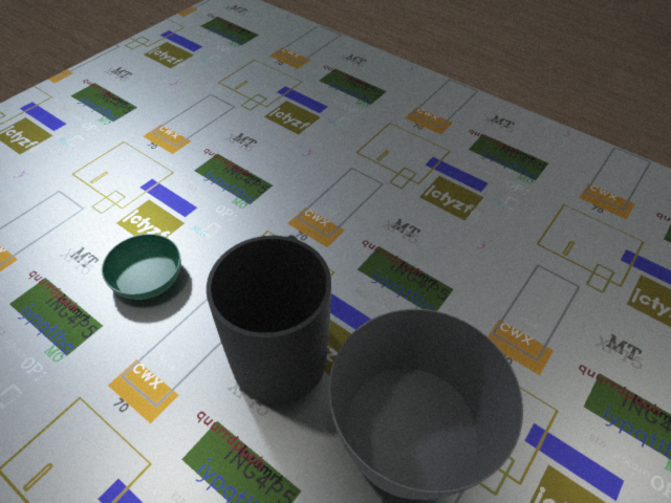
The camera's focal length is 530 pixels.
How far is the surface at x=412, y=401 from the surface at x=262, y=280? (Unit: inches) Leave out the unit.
7

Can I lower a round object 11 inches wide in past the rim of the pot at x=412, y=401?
No

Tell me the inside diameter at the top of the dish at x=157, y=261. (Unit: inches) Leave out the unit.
3

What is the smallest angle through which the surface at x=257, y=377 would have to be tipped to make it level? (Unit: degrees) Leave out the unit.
88

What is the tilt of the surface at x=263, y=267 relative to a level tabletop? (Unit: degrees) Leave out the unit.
89

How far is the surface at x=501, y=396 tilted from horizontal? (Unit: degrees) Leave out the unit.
80

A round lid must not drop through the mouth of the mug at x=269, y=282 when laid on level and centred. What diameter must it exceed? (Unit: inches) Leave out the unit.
3

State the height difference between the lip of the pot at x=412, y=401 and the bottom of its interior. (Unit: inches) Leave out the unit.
3

